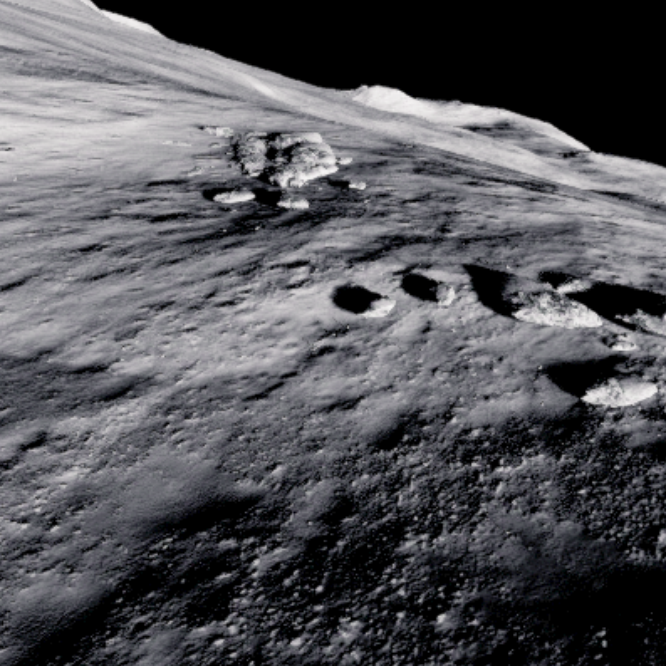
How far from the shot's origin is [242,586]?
17.3 ft

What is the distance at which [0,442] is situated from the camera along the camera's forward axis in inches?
285

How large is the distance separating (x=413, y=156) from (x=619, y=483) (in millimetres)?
17688

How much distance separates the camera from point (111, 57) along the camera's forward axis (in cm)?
7740

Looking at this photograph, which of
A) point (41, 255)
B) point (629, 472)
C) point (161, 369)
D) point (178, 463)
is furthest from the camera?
point (41, 255)

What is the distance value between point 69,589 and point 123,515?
945mm

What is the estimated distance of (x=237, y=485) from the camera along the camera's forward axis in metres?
6.50

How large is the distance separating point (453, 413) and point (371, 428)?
1180mm

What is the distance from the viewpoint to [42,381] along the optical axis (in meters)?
8.69

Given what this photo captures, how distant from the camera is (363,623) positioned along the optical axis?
4.83 metres

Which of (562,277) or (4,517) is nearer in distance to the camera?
(4,517)

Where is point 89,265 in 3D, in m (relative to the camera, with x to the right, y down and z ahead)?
(-5.33, -1.48, 12.09)

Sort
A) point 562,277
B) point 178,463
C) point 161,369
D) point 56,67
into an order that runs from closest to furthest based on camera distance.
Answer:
1. point 178,463
2. point 161,369
3. point 562,277
4. point 56,67

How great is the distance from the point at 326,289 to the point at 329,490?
4.92 meters

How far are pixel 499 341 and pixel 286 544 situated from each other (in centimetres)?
500

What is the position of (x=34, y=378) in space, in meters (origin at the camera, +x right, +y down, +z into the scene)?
(-4.74, 0.72, 8.79)

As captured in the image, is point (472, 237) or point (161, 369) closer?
point (161, 369)

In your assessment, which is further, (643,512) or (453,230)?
(453,230)

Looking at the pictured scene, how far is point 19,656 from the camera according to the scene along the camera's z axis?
15.9 ft

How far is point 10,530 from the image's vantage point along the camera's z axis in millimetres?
6117

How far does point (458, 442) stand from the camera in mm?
6892

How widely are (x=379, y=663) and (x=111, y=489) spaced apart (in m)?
3.83

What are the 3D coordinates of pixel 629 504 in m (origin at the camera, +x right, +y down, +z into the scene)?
(3.28, 1.88, 5.77)
